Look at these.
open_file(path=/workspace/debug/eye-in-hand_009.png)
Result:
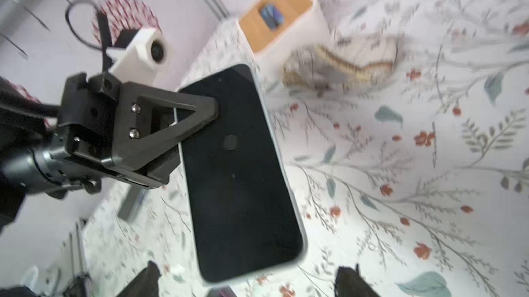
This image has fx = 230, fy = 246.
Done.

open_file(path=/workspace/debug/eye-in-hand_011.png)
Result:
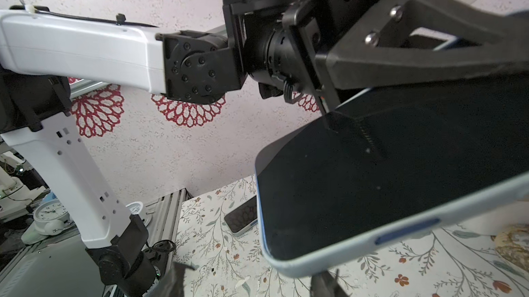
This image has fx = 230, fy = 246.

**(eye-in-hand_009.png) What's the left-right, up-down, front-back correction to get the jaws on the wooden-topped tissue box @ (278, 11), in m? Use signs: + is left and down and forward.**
(-0.049, -0.115, 0.402)

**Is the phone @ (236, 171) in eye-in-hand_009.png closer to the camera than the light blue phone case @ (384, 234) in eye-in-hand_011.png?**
Nope.

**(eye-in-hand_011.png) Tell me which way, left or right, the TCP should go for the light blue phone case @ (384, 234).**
right

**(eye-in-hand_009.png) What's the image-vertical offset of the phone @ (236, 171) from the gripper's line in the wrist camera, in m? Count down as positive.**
-0.008

